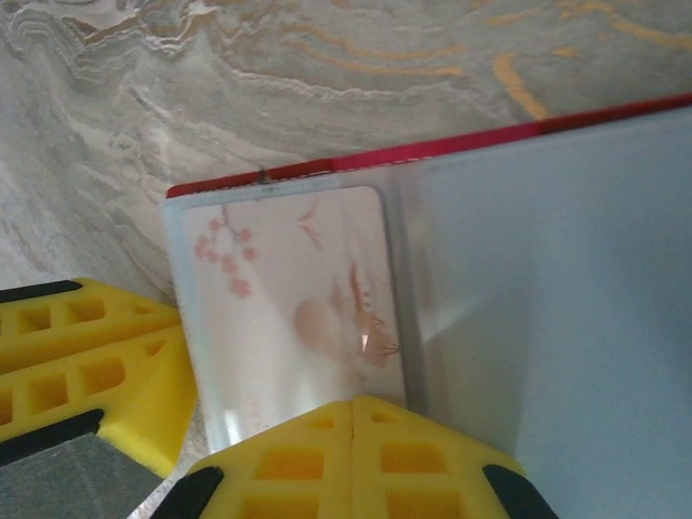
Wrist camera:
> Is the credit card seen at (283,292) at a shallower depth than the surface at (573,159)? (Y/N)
N
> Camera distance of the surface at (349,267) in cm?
8.9
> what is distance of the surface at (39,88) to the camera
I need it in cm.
16.1
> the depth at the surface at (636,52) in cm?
6.0
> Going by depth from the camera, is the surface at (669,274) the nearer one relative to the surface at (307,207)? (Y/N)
Y
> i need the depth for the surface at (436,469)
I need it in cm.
7.0
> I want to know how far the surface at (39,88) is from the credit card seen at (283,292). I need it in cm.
14.2
